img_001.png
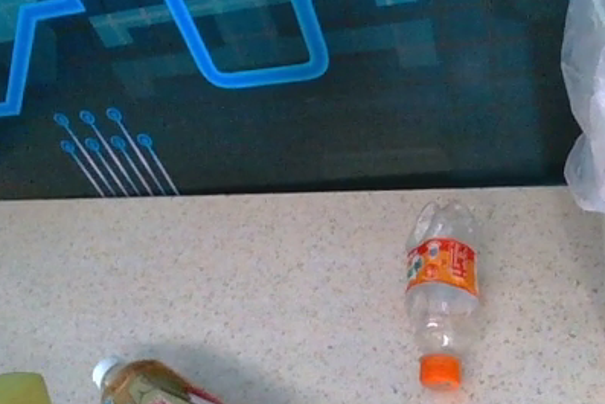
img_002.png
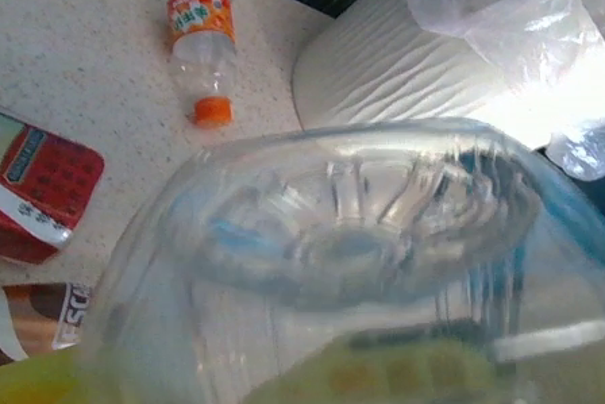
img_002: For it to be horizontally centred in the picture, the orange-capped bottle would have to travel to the right.
